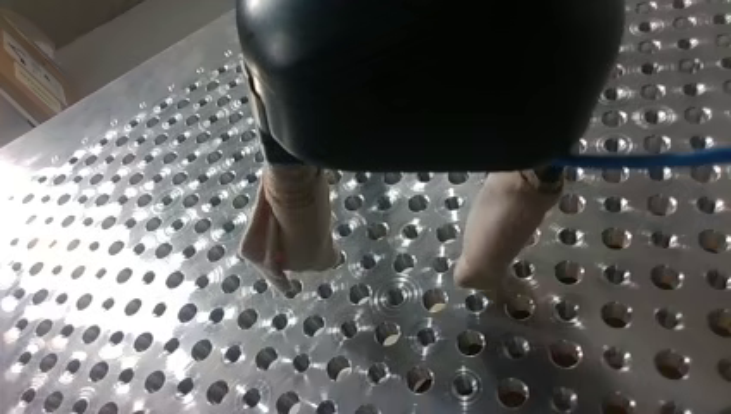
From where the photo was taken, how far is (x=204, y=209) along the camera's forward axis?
24.6 centimetres

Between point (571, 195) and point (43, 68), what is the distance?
1.837 meters

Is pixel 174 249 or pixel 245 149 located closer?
pixel 174 249

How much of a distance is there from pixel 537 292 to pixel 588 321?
0.059 ft

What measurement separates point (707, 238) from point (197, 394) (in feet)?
0.586

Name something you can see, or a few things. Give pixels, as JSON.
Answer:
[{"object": "blue cable", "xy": [656, 159]}]

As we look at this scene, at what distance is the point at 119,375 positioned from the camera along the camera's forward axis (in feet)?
0.662

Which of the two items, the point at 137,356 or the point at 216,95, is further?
the point at 216,95

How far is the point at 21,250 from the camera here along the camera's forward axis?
0.267 metres

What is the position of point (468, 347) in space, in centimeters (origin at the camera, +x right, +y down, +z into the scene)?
(3.1, 4.0, 17.0)

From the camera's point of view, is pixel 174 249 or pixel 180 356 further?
pixel 174 249

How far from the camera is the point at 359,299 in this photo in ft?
0.629

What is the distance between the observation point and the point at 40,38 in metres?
2.014

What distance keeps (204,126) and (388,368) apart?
18.0cm

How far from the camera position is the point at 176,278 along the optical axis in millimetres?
224

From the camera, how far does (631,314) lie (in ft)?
0.521

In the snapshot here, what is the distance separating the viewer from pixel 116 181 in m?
0.281

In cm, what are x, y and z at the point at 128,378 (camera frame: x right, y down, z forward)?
(-9.2, 5.9, 20.0)
